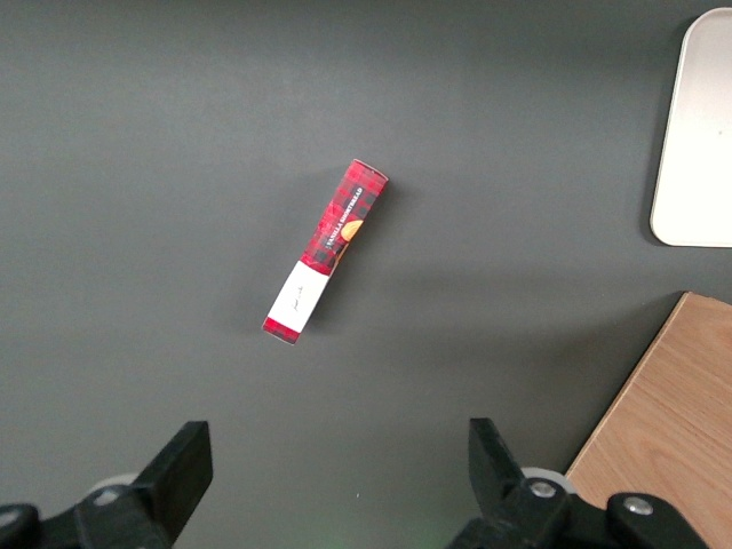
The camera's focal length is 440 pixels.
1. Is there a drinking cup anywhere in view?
No, there isn't.
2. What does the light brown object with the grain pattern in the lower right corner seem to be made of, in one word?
Wood
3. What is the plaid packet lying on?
The plaid packet is lying on a plain grey surface.
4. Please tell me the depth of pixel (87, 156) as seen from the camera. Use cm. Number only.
52.2
